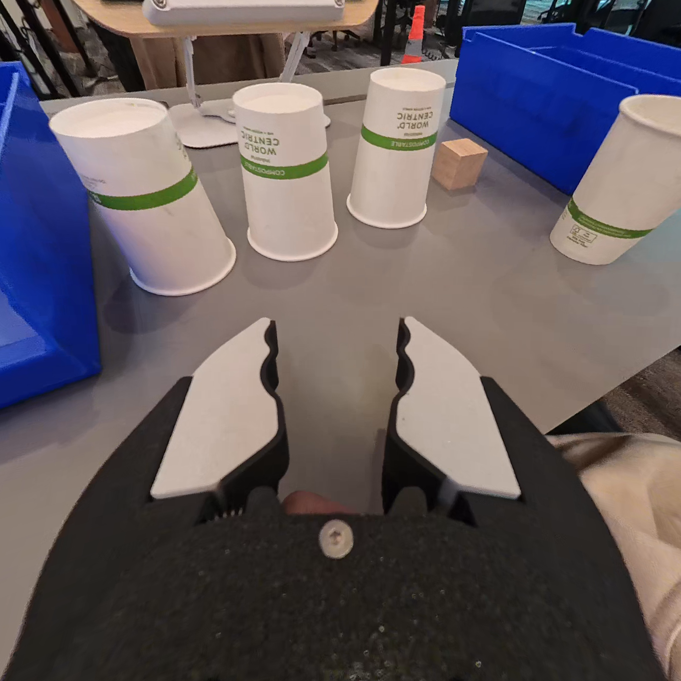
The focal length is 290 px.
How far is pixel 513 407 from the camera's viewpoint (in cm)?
8.0

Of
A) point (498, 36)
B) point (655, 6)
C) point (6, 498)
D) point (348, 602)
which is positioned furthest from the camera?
point (655, 6)

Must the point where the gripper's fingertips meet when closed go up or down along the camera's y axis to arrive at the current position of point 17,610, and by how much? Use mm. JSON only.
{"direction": "down", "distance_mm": 129}

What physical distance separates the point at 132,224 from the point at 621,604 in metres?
0.26

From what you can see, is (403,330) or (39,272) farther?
(39,272)

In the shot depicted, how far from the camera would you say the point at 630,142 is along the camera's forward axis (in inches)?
8.13

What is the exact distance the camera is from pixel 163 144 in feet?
0.57

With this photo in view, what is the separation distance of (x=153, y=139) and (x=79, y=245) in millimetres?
131

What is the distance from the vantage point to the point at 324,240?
10.54 inches

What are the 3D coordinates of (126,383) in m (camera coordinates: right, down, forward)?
(-0.143, 0.029, 0.190)

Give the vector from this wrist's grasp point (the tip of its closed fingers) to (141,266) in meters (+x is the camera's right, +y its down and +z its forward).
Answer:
(-0.150, -0.047, 0.074)

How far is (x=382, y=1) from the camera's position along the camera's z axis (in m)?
3.45

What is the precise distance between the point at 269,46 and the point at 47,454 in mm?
1591

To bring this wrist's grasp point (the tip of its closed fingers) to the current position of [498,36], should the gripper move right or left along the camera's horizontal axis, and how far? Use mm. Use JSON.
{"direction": "right", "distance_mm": 235}

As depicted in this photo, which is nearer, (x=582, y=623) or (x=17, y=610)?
(x=582, y=623)

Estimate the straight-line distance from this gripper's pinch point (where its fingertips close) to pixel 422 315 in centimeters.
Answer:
11.3

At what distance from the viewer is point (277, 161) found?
20.4 centimetres

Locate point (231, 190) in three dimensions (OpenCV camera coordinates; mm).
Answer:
(-126, -174, 332)

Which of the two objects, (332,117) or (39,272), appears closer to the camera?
(39,272)

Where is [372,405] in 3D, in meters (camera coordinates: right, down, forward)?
(0.021, 0.043, 0.187)

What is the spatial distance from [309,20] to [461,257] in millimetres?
332

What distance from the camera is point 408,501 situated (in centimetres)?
5.8

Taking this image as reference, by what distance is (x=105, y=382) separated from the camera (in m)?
0.19

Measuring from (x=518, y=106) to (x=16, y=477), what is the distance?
23.25 inches

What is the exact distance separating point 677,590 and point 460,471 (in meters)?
0.19

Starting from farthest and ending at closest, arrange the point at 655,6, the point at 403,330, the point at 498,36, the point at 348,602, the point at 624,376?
1. the point at 655,6
2. the point at 498,36
3. the point at 624,376
4. the point at 403,330
5. the point at 348,602

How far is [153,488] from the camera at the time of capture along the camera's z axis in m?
0.06
